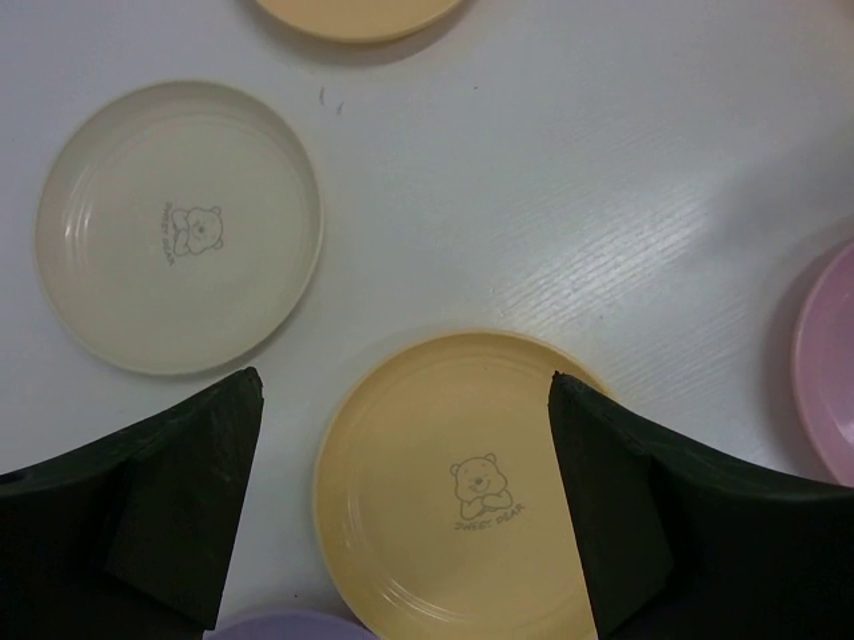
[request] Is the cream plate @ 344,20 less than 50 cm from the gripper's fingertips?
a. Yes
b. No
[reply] a.
